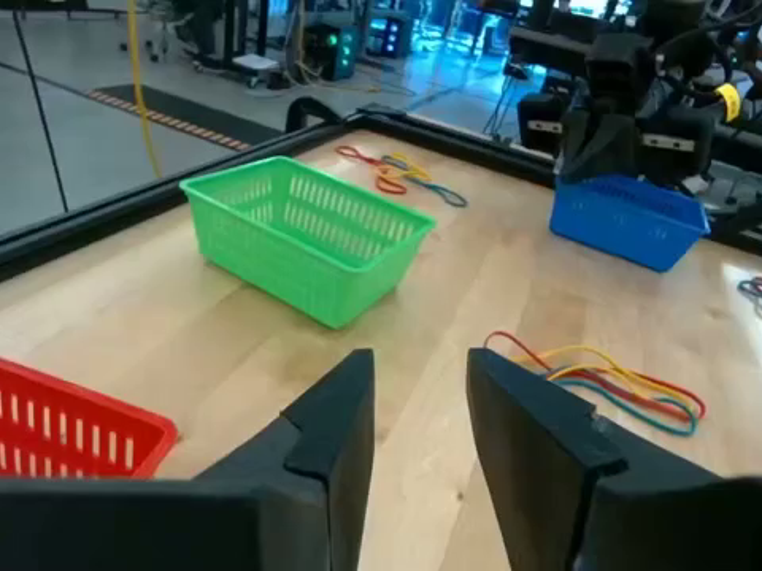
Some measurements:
In the pointing direction, the distance still to close between the jaws and the red basket @ x=3, y=416 is seven centimetres.
Centering the tool tip on the red basket @ x=3, y=416 calls for a sideways translation of fifteen centimetres left.
To line up on the red basket @ x=3, y=416, the camera view shows the gripper should go down.
